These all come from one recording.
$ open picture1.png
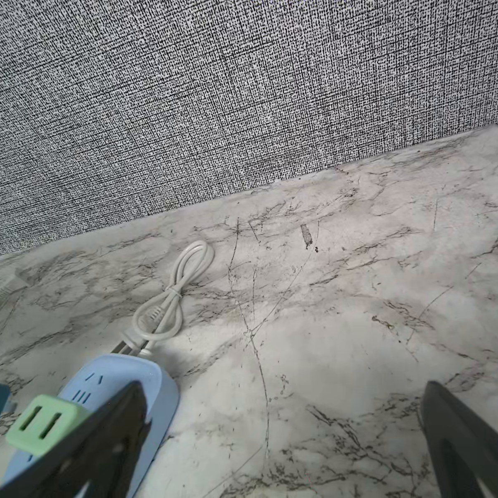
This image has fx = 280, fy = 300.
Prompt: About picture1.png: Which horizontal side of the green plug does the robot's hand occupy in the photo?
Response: right

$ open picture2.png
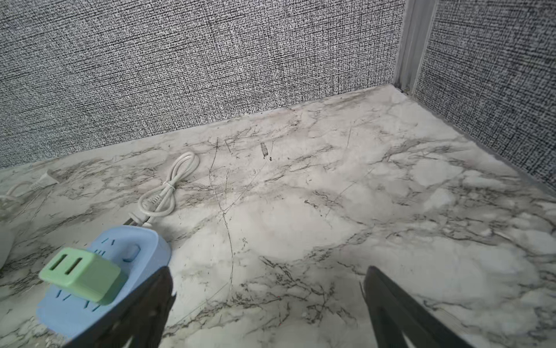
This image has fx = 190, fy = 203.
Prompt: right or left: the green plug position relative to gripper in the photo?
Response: left

